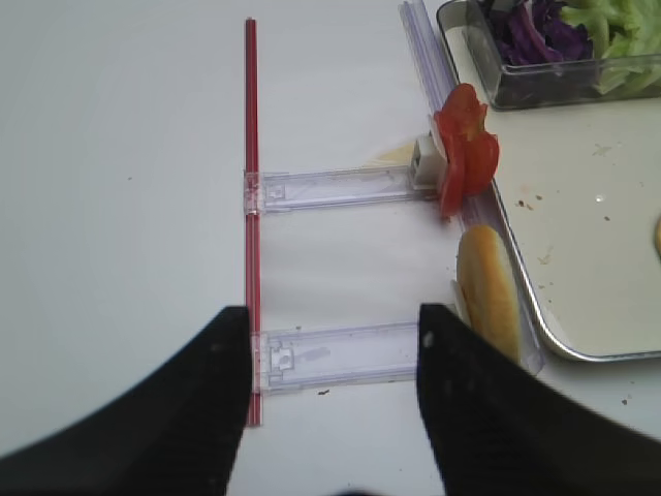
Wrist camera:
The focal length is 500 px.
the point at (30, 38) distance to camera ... 52.0 cm
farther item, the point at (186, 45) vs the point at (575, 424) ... The point at (186, 45)
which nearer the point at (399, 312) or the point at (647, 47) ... The point at (399, 312)
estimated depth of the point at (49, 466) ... 5.7 cm
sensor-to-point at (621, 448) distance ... 6.1 cm
